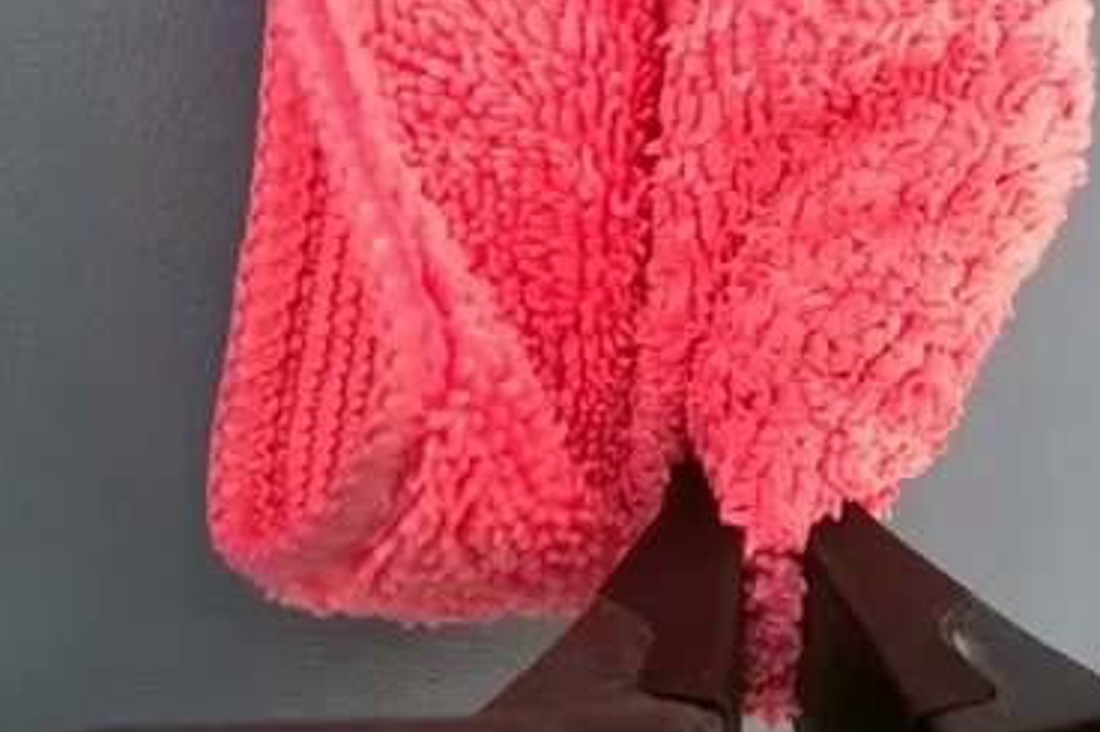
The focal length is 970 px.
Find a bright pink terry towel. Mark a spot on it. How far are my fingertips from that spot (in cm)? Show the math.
Where the fingertips would meet: pixel (758, 525), depth ≈ 11.0 cm
Bright pink terry towel: pixel (671, 150), depth ≈ 9.5 cm
Forward = object depth − fingertip depth = 9.5 − 11.0 = -1.5 cm
Right of the fingertips ≈ -1.0 cm
Down from the fingertips ≈ -3.9 cm
Straight-line distance = √(forward² + right² + down²) = √((-1.5)² + (-1.0)² + (-3.9)²) = 4.3 cm
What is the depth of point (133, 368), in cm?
8.6
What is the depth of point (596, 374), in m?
0.099
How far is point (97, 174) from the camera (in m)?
0.083
